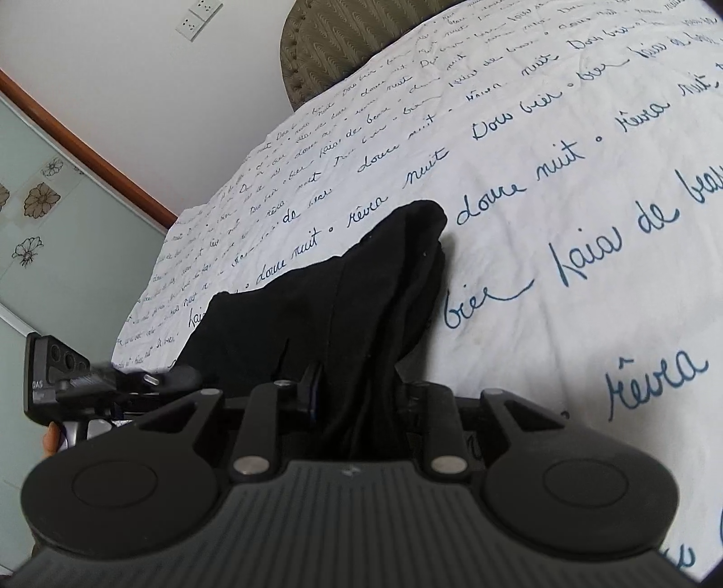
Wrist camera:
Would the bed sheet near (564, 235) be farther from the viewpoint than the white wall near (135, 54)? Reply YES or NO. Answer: NO
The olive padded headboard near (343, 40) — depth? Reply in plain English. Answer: Close to 75.6 cm.
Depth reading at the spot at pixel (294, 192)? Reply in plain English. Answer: About 41.7 cm.
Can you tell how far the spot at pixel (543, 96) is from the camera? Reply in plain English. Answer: About 17.5 cm.
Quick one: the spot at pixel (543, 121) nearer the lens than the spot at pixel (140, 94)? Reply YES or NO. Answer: YES
